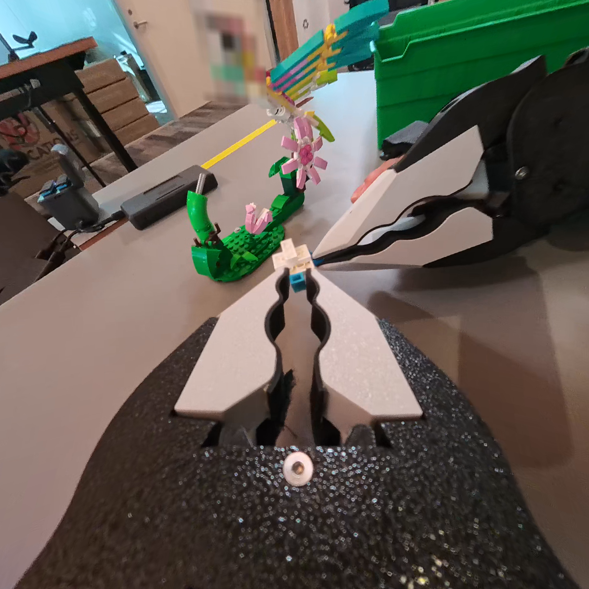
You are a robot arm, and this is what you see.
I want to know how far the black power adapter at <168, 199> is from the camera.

336 mm

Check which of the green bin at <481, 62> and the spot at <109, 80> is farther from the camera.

The spot at <109, 80>

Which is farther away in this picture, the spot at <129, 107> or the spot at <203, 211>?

The spot at <129, 107>

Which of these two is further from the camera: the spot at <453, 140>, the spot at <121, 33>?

The spot at <121, 33>

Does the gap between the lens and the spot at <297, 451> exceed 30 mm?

Yes

